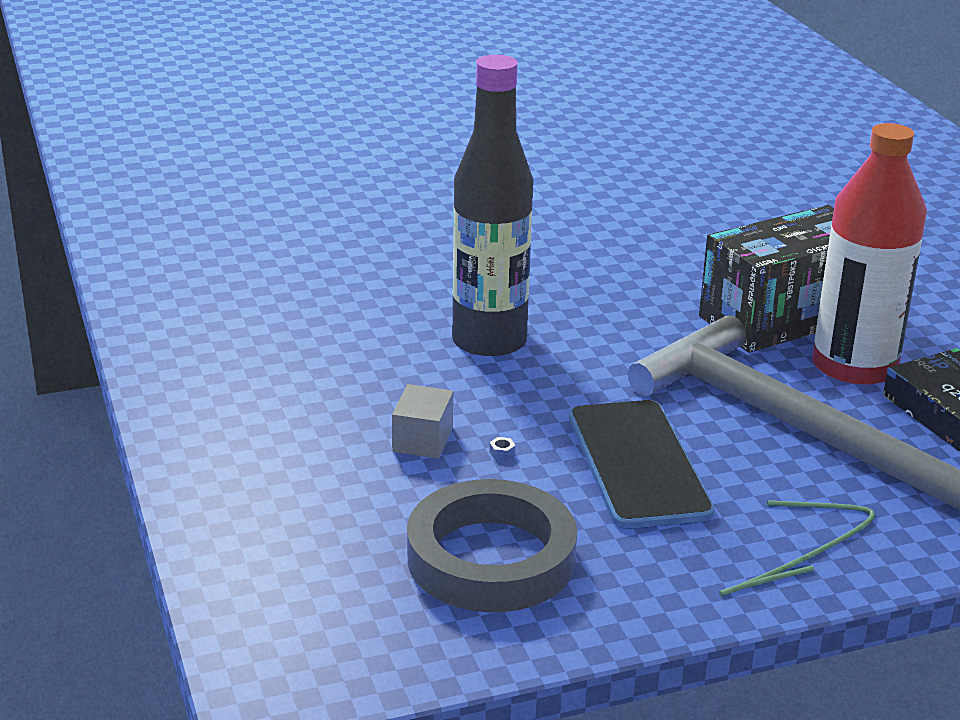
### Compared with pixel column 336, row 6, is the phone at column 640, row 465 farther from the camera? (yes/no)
no

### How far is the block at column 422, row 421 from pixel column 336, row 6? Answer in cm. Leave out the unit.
98.5

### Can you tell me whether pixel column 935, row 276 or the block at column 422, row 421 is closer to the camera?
block at column 422, row 421

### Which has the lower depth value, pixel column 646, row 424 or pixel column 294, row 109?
pixel column 646, row 424

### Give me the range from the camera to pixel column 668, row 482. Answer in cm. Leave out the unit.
110.4

